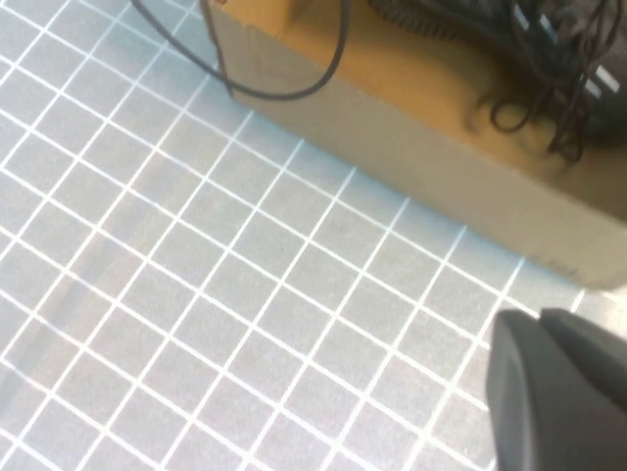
1. Compute the depth of the surface at <291, 113> in camera coordinates. I need it in inches. Reply in plain English.
The depth of the surface at <291, 113> is 17.4 inches.
2. Estimate the distance between the camera and the surface at <38, 23>. I need it in inches. Reply in plain English.
From where the picture was taken, the surface at <38, 23> is about 20.0 inches away.
3. i need the depth for the surface at <302, 280>
I need it in inches. Reply in plain English.
Seen from the camera, the surface at <302, 280> lies at a depth of 17.6 inches.
4. So how far away from us is the surface at <217, 313> in this picture in inches? Reply in plain English.
The z-distance from the camera to the surface at <217, 313> is 17.4 inches.
5. Please report the distance between the lens and the surface at <133, 233>. I need it in inches. Reply in plain English.
Looking through the camera, the surface at <133, 233> is about 18.0 inches away.
6. Looking at this photo, what's the depth of the surface at <109, 137> in inches? Reply in plain English.
Relative to the camera, the surface at <109, 137> sits at a depth of 18.9 inches.
7. distance from camera to the surface at <62, 95> in inches? Reply in plain English.
The scene depth at the surface at <62, 95> is 19.3 inches.
8. In three-dimensional space, how far apart are the surface at <109, 137> and the surface at <133, 233> in inches? Reply in plain English.
The distance from the surface at <109, 137> to the surface at <133, 233> is 3.3 inches.
